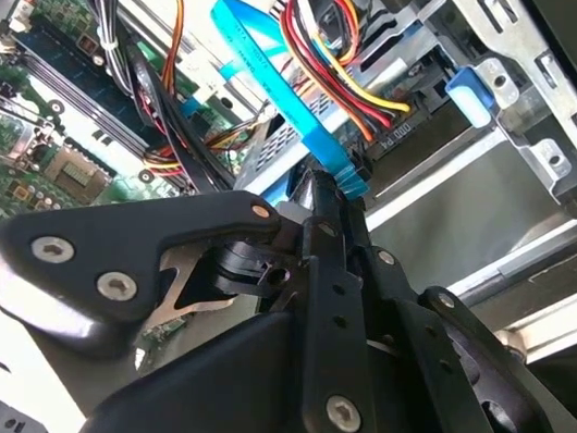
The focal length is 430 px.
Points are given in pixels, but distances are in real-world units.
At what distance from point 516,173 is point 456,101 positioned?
9.8cm

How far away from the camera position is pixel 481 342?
10.5cm

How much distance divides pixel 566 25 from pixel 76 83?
0.821ft

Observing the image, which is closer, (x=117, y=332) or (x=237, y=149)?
(x=117, y=332)

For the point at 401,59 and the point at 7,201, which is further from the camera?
the point at 7,201

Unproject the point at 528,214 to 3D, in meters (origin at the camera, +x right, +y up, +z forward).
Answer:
(0.106, 0.001, 0.186)

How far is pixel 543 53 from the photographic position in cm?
11.4

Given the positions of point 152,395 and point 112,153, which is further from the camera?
point 112,153

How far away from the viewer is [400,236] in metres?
0.26

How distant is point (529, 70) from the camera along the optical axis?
11.7cm

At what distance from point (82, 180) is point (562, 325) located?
1.492 ft

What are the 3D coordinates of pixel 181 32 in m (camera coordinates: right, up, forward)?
(-0.061, 0.105, 0.250)

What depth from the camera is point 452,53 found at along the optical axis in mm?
134

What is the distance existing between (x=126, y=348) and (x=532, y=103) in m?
0.14

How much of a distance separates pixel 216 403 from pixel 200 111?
25.7cm

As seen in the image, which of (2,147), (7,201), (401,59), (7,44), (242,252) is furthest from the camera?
(7,201)

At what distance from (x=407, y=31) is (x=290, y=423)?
0.15 m

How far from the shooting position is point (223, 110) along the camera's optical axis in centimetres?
30.1

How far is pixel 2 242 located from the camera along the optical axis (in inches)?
2.64

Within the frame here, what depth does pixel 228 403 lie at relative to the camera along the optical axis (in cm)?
6.3

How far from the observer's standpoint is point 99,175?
1.084 feet

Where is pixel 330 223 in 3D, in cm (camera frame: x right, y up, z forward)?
(1.2, -0.2, 12.1)

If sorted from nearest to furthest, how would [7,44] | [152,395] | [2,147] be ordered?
[152,395], [7,44], [2,147]
